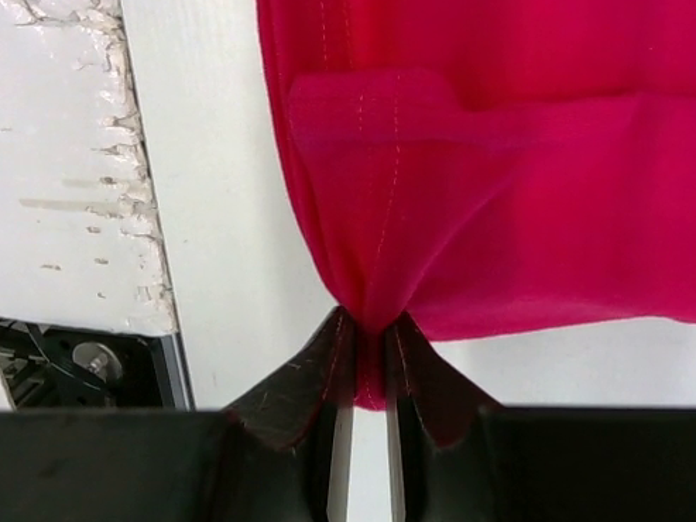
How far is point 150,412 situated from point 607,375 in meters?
0.27

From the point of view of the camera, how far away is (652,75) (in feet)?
0.62

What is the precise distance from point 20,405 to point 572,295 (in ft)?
1.10

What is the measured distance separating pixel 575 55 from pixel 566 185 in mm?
47

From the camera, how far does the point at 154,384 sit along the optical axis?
0.31 metres

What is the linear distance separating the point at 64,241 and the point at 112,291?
3.5cm

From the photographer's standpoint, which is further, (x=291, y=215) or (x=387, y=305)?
(x=291, y=215)

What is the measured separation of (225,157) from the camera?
25.2 cm

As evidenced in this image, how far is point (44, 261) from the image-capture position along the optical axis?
11.87 inches

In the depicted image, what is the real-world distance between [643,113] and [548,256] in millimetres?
62

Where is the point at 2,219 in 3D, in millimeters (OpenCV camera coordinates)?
(-180, -22, 295)

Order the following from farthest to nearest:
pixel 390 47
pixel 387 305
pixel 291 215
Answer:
pixel 291 215
pixel 390 47
pixel 387 305

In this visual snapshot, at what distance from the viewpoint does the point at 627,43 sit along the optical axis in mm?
185

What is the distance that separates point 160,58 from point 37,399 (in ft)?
0.76

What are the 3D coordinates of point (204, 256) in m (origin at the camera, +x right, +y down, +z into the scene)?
(-0.071, -0.003, 0.279)

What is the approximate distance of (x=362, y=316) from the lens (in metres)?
0.14

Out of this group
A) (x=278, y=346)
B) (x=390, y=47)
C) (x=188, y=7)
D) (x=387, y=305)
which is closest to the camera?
(x=387, y=305)

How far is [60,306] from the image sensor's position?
12.34 inches

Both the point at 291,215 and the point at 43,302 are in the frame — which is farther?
the point at 43,302

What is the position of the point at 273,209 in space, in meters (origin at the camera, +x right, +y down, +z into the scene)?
(-0.034, -0.024, 0.259)

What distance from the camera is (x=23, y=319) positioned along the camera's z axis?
1.065ft

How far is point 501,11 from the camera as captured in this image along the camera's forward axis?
18.3 cm

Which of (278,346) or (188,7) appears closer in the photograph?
(188,7)
